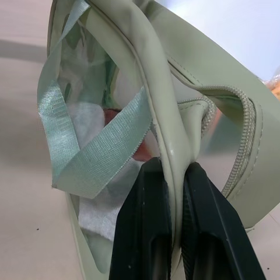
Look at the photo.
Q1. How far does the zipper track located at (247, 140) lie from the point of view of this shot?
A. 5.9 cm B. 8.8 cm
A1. B. 8.8 cm

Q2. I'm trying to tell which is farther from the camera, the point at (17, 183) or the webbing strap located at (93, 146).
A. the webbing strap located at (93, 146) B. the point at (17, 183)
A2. B. the point at (17, 183)

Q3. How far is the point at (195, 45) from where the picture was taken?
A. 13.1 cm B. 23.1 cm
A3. A. 13.1 cm

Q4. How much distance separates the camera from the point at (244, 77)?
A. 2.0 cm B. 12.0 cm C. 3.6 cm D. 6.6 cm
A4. B. 12.0 cm

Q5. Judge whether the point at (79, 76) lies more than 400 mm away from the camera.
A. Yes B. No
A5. B. No

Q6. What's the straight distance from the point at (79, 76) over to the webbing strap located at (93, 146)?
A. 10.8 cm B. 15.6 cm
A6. A. 10.8 cm

